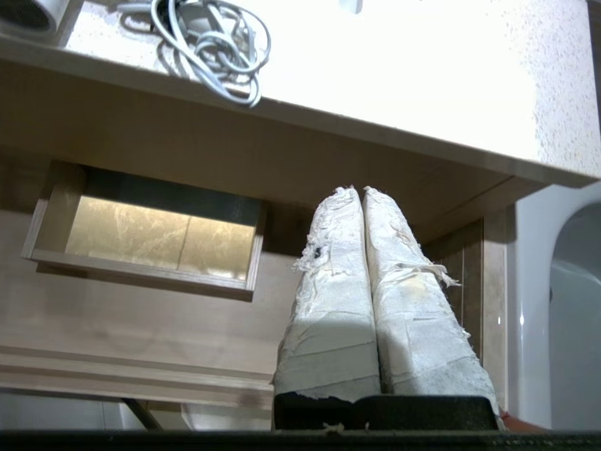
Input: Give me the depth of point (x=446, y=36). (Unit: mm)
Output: I'd estimate 490 mm.
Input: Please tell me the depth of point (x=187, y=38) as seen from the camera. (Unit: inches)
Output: It's about 15.7 in away.
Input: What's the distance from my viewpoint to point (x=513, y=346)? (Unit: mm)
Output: Approximately 629 mm.
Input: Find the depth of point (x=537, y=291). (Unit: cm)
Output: Close to 65.7 cm.
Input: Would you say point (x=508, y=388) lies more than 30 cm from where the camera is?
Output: yes
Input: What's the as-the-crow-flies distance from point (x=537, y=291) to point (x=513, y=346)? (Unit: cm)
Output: Straight line: 10.4 cm.
